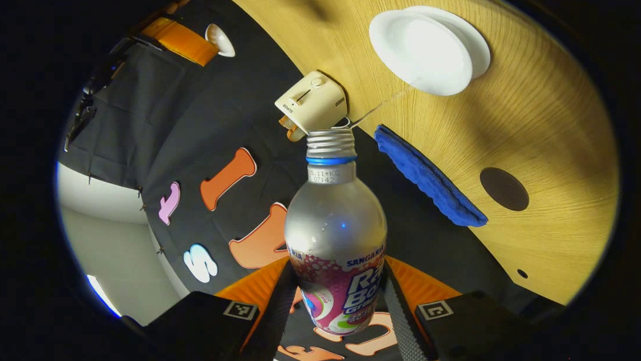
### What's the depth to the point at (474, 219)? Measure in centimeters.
Close to 32.0 cm.

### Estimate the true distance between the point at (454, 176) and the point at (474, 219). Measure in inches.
They're about 5.5 in apart.

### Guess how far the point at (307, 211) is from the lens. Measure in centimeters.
Roughly 9.2 cm from the viewpoint.

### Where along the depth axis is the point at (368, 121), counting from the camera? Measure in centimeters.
Looks like 48.5 cm.

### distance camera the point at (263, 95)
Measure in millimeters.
I'd say 569 mm.

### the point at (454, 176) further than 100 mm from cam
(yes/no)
Yes.

